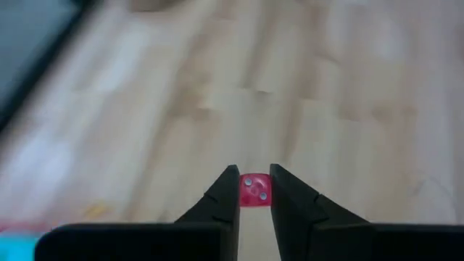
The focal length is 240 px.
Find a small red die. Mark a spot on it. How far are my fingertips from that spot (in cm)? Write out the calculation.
Where the fingertips would meet: at (255, 173), depth ≈ 11.0 cm
Small red die: at (254, 190), depth ≈ 10.0 cm
Ahead = object depth − fingertip depth = 10.0 − 11.0 = -1.0 cm
Right of the fingertips ≈ -0.1 cm
Down from the fingertips ≈ 0.5 cm
Total distance = √(ahead² + right² + down²) = √((-1.0)² + (-0.1)² + 0.5²) = 1.1 cm
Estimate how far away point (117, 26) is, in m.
0.409
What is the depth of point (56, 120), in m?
0.340
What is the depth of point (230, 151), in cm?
29.5
